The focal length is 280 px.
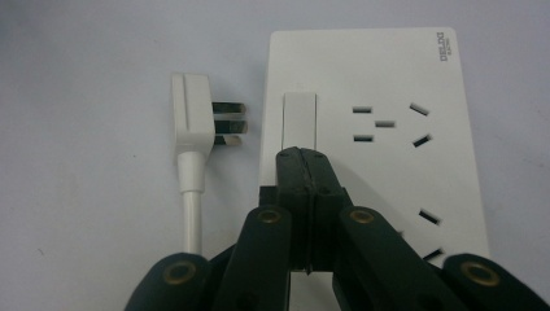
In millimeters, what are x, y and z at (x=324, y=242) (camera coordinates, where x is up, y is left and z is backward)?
(-23, -13, -75)

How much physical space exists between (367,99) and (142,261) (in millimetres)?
127

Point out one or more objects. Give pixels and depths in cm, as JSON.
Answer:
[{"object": "white power strip", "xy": [389, 84], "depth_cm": 11.9}]

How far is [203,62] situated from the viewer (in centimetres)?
16.1

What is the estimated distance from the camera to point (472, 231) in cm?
10.0

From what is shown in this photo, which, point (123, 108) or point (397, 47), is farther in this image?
point (123, 108)

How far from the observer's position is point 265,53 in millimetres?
158

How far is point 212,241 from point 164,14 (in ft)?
0.459

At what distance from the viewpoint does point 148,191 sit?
0.142 m

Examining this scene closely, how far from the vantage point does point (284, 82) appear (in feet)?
0.411

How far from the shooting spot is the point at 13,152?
15.8 centimetres

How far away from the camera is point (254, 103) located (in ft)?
0.492

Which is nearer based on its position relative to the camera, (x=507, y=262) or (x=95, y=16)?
(x=507, y=262)

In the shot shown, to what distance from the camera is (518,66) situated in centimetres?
14.1

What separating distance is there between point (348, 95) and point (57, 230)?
15.6cm

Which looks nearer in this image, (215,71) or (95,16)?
(215,71)

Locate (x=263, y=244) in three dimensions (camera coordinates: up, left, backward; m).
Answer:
(-0.019, 0.002, -0.061)

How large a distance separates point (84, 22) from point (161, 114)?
0.294ft
